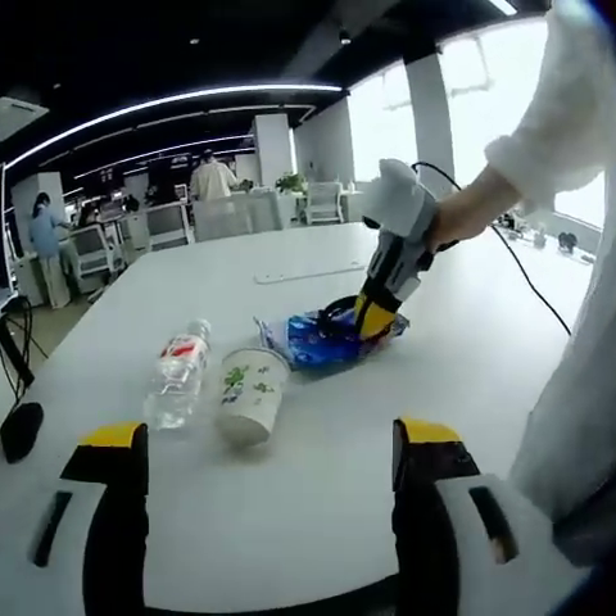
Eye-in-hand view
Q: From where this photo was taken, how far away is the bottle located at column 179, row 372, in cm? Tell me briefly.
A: Around 27.9 centimetres.
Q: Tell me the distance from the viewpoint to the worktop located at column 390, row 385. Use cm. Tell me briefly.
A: I'd estimate 28.4 centimetres.
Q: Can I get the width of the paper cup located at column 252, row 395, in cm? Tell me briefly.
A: roughly 5.7 centimetres
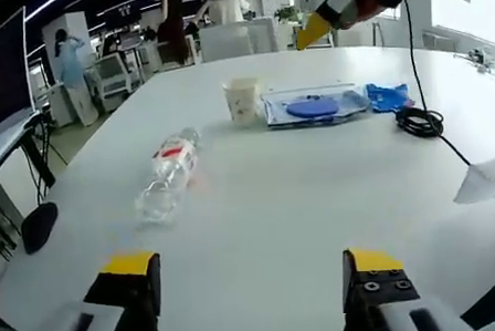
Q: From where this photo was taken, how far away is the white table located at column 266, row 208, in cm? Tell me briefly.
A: Around 26.6 centimetres.
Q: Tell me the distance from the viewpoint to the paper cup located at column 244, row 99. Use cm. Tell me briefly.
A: I'd estimate 40.4 centimetres.
